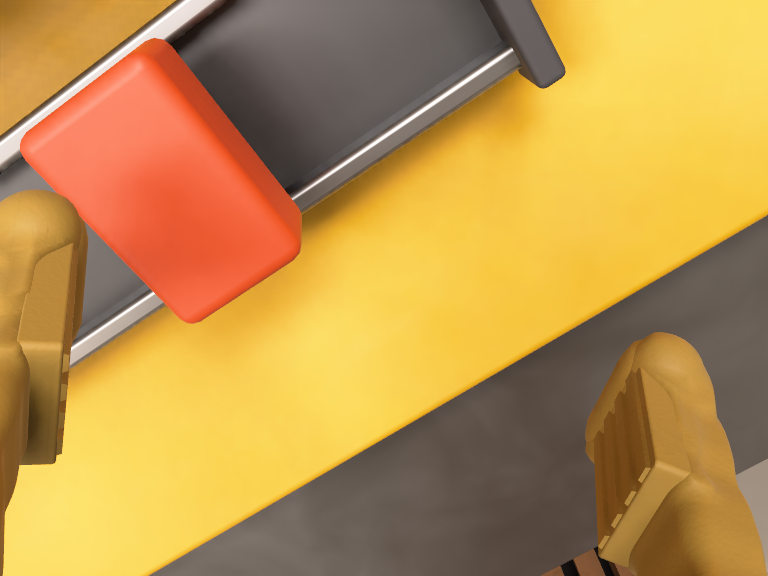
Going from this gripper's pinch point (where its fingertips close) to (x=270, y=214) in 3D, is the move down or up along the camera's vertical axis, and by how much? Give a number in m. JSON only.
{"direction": "up", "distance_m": 0.024}

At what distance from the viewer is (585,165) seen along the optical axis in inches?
8.58

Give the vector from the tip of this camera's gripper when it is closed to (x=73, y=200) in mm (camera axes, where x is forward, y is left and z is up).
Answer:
(12, 61, 26)

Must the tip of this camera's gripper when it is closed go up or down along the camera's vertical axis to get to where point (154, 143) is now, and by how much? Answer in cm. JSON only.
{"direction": "up", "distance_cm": 3.7}

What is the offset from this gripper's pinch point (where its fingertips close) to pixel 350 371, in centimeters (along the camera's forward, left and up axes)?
(11.0, 0.7, -2.2)

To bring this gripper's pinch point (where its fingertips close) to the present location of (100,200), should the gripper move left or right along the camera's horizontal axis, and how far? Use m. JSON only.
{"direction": "left", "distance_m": 0.055}

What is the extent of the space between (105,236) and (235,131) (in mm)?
38

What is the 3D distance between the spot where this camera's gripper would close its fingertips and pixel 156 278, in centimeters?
5.2

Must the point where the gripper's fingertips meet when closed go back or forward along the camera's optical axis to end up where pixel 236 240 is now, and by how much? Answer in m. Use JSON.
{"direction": "forward", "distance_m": 0.019}

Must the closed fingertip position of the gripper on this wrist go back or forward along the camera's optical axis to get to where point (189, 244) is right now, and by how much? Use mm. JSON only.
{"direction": "forward", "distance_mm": 18}

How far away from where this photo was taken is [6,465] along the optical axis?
0.083 metres

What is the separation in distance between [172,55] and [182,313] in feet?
0.188

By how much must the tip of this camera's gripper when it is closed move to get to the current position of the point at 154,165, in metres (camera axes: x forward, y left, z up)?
(0.010, 0.043, 0.033)

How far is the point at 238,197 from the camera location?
0.150 metres

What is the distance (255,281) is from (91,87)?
52 millimetres

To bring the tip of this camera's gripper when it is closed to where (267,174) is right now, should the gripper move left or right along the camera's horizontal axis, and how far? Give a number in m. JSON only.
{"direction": "left", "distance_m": 0.023}

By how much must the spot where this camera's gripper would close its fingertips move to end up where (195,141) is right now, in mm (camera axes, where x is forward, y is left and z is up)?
(8, 34, 38)

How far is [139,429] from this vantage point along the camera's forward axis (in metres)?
0.248

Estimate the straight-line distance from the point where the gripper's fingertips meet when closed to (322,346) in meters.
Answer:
0.106

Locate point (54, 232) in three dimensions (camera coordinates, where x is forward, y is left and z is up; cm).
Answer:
(11.0, 5.2, 0.9)
